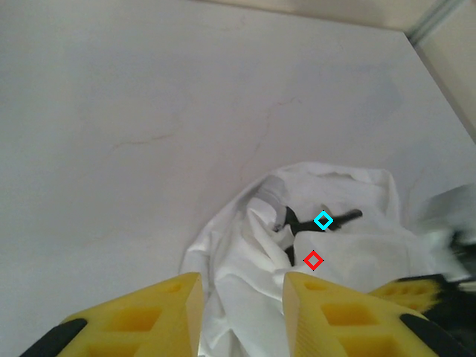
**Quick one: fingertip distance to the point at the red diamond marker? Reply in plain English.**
It measures 199 mm.

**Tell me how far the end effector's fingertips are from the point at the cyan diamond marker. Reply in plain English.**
The point at the cyan diamond marker is 235 mm away.

